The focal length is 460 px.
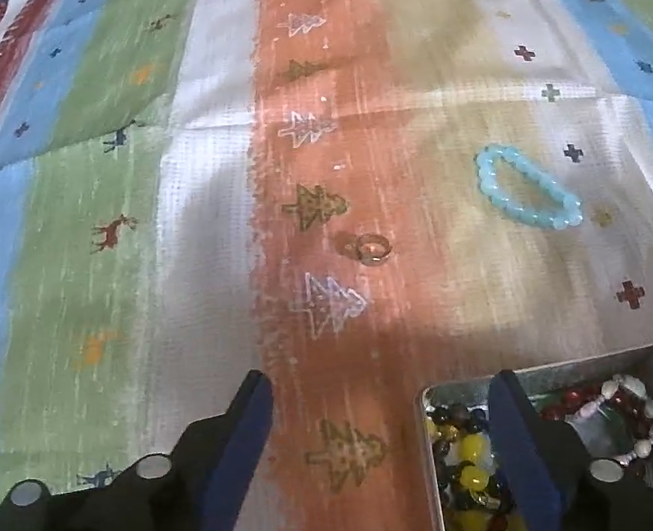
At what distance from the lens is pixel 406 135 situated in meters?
0.31

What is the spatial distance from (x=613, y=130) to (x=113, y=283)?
0.38m

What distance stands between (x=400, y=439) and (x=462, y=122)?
222 millimetres

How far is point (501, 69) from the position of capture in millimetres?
331

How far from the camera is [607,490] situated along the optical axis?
2.46 inches

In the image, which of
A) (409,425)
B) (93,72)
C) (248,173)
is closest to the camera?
(409,425)

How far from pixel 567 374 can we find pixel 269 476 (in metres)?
0.15

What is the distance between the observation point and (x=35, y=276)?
0.906ft

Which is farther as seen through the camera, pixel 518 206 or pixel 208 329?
pixel 518 206

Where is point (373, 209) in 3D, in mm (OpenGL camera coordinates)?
(29, 36, -287)

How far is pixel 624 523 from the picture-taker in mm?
54

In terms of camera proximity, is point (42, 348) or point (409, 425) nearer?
point (409, 425)

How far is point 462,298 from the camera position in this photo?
10.08 inches

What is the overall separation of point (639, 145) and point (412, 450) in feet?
0.94

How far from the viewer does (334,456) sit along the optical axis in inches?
8.49

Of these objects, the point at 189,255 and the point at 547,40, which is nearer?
the point at 189,255

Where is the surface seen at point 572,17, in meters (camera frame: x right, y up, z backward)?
(0.244, 0.257, -0.371)

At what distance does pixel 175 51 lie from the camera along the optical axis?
0.37 meters

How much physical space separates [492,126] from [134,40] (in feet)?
1.12

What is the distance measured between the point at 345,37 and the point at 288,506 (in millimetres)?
353

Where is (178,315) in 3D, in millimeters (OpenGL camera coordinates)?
(-86, -29, -255)

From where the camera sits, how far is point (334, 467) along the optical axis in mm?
213

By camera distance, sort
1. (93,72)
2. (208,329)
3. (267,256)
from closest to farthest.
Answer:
(208,329) → (267,256) → (93,72)
